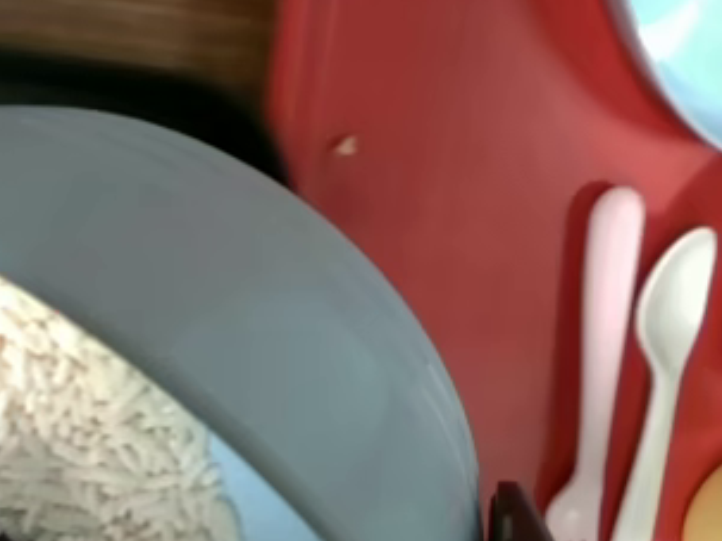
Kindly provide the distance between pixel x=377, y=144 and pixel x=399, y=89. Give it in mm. About 15 mm apart.
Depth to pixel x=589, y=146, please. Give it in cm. I'd estimate 22.7 cm.
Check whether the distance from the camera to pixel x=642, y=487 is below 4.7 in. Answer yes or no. No
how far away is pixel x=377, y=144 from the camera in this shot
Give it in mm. Maybe 199 mm.
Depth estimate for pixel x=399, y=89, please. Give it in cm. Approximately 19.7 cm.
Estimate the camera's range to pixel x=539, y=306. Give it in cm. The camera is 24.1 cm from pixel x=539, y=306.
